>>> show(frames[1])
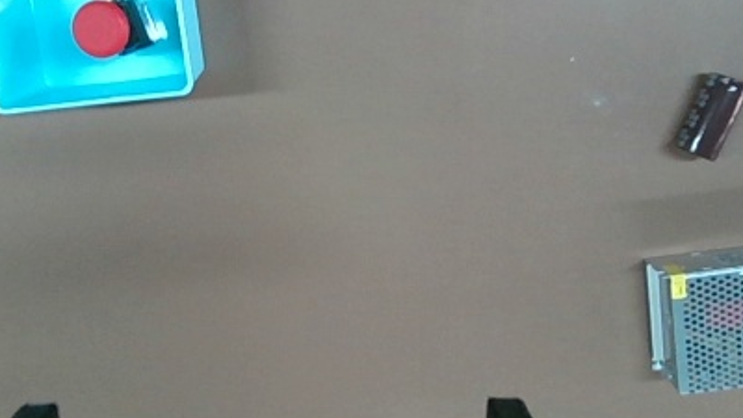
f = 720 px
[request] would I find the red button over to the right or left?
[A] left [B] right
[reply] A
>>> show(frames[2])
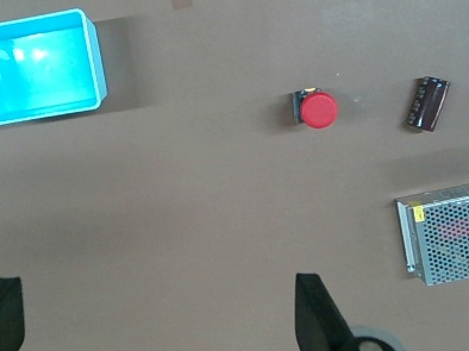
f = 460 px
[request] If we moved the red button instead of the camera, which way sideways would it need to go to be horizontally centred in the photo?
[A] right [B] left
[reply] B
